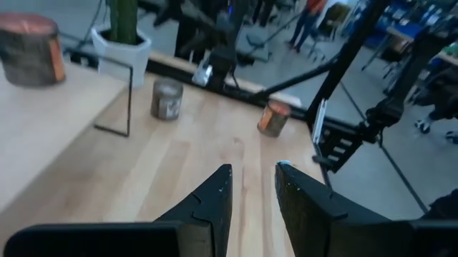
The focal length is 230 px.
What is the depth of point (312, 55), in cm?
463.5
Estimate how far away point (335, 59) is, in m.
0.720
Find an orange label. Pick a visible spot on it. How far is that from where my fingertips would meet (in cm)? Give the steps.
Where the fingertips would meet: pixel (252, 171), depth ≈ 11.0 cm
Orange label: pixel (54, 46), depth ≈ 34.1 cm
Ahead = object depth - fingertip depth = 34.1 - 11.0 = 23.1 cm
Right of the fingertips ≈ -27.2 cm
Down from the fingertips ≈ -14.6 cm
Total distance = √(ahead² + right² + down²) = √(23.1² + (-27.2)² + (-14.6)²) = 38.6 cm
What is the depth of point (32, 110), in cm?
32.2
